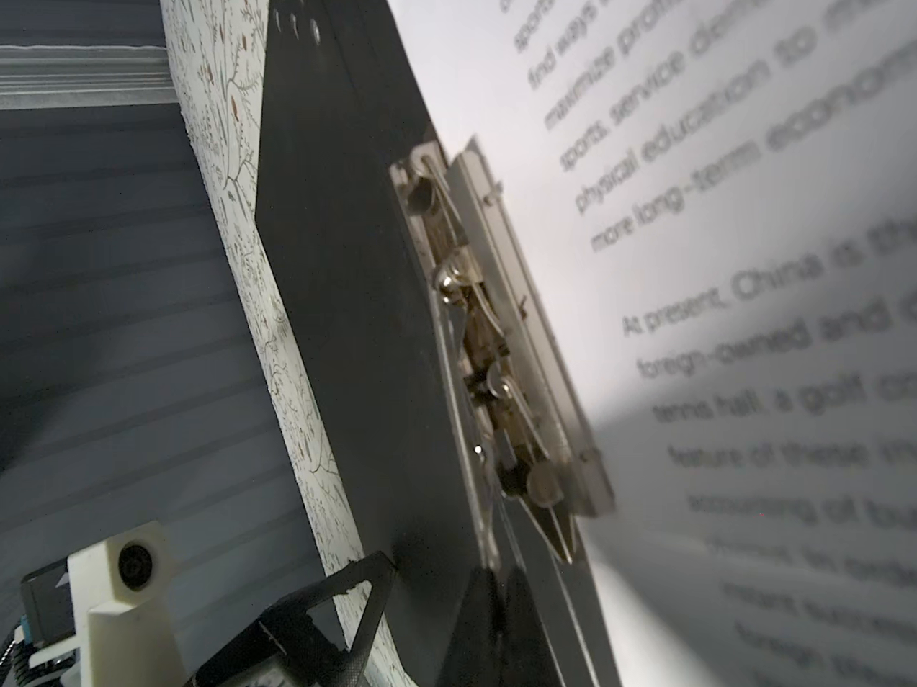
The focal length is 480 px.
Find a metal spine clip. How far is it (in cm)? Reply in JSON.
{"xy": [529, 452], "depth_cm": 10.4}
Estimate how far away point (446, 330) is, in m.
0.11
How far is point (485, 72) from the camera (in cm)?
8.6
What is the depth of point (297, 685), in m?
0.17
